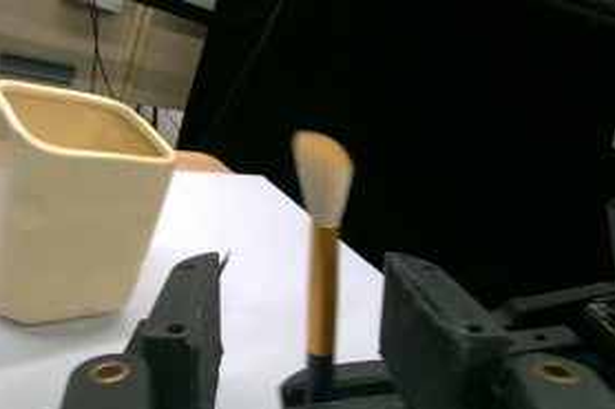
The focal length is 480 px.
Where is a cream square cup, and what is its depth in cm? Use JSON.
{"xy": [74, 169], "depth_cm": 21.1}
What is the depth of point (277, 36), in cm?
122.9
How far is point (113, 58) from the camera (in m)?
1.432
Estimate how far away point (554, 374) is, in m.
0.065
